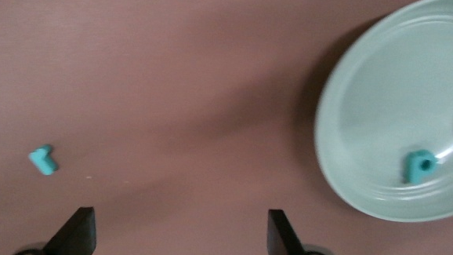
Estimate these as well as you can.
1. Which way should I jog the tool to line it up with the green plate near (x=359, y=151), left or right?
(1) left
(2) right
2
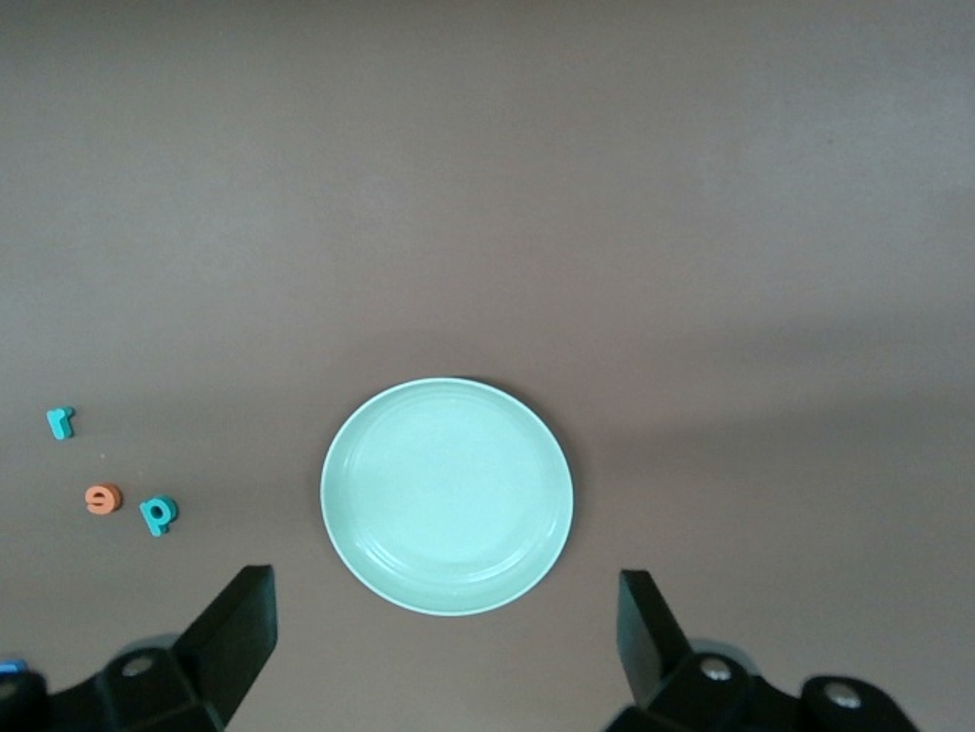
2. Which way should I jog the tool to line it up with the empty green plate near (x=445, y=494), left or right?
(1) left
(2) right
1
